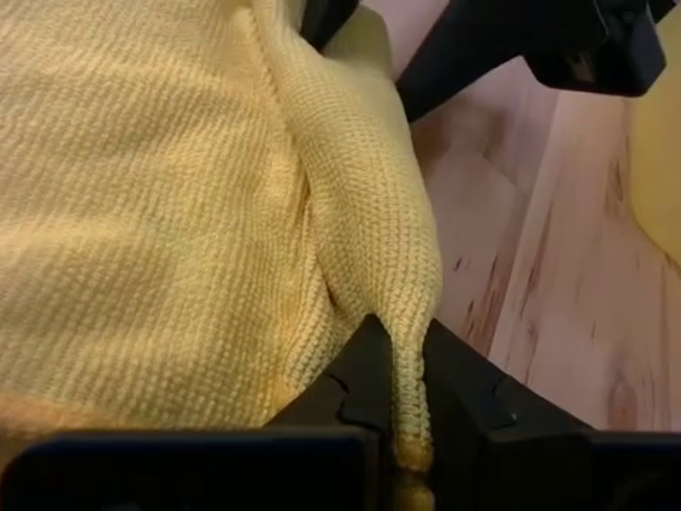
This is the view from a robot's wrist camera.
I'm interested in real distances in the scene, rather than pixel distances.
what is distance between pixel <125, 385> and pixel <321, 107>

8.0 cm

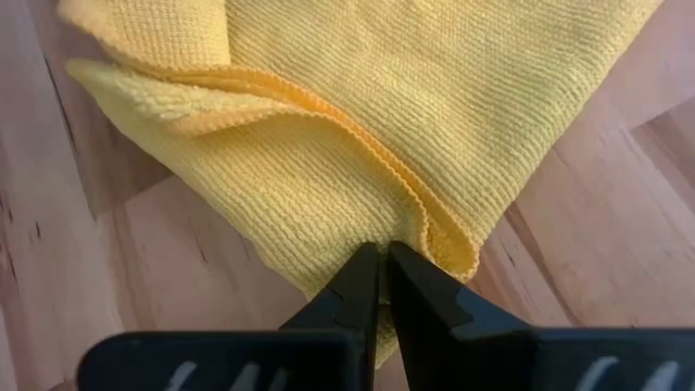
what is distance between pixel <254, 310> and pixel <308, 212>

3.9 cm

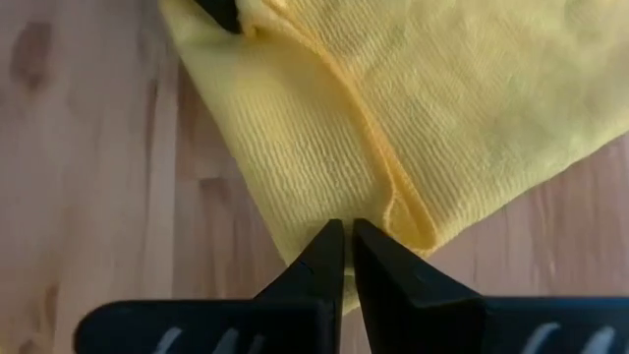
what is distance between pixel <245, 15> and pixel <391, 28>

5.7 cm

